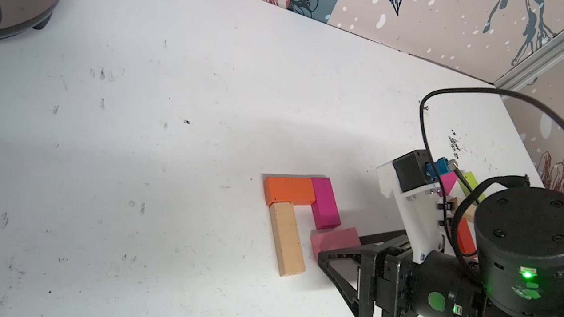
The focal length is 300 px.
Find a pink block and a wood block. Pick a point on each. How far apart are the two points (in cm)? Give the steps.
Pink block: at (324, 210), depth ≈ 36.5 cm
Wood block: at (283, 219), depth ≈ 33.5 cm
Gap in the image plane ≈ 4.9 cm
Depth gap = 36.5 − 33.5 = 3.0 cm
Total distance = √(gap in the image plane² + depth gap²) = √(4.9² + 3.0²) = 5.7 cm
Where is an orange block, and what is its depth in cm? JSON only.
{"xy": [283, 189], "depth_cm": 35.0}
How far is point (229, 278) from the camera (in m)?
0.30
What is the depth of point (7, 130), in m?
0.27
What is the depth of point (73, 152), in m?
0.28
